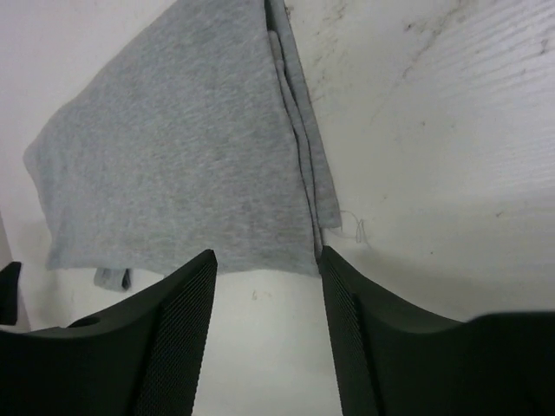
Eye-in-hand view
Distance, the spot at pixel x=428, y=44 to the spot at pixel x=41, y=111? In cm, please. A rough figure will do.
46 centimetres
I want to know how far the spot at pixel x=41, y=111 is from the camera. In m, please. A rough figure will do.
0.42 metres
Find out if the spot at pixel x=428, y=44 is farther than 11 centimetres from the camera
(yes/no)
yes
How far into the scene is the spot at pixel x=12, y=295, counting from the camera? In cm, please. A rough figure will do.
43 centimetres
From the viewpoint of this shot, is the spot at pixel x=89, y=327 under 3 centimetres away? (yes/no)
no
